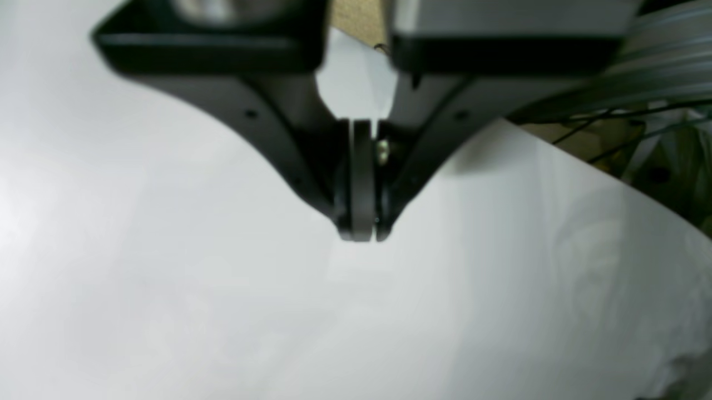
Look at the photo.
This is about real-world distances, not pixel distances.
the point at (324, 331) to the point at (416, 319) straight line - 0.08 m
range the point at (142, 238) to the point at (514, 186) - 0.28 m
depth order the point at (416, 319) vs the point at (86, 48) - farther - the point at (416, 319)
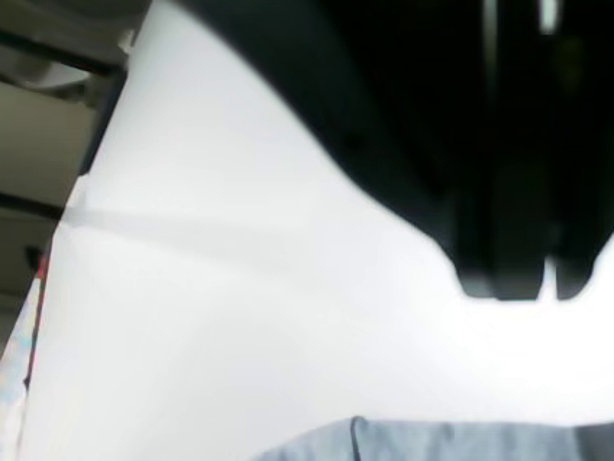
the point at (128, 453) to the point at (280, 403) straight line - 0.24 m
range the point at (36, 152) to the point at (178, 352) - 4.13 m
depth order the point at (36, 152) vs the point at (300, 342) - farther - the point at (36, 152)
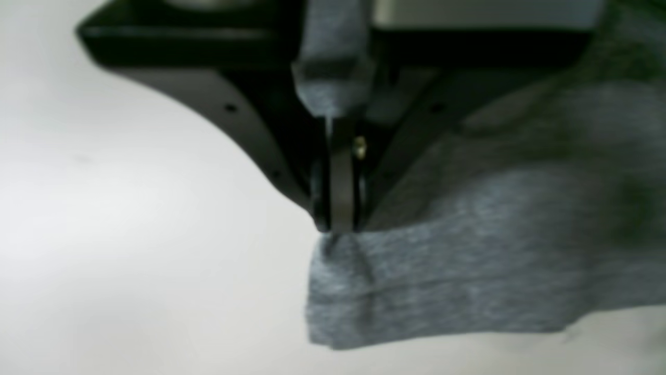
the point at (617, 332) to the point at (509, 222) straight line - 0.08 m
range the point at (221, 156) to the point at (423, 331) - 0.11 m
